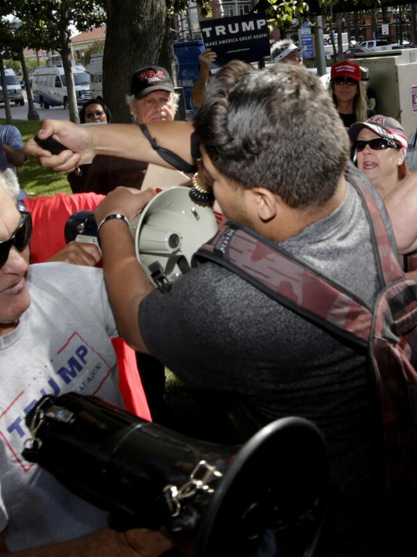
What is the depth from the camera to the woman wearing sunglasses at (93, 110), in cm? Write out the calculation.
Edges: (79, 113), (109, 113)
Physical span across the line of sight ≈ 31.6 cm
Span in the image = 109 - 79 = 30 px
Focal length ≈ 640 px
Distance from the camera = focal length × physical span / span in the image = 640 × 31.6 / 30 = 674.1 cm
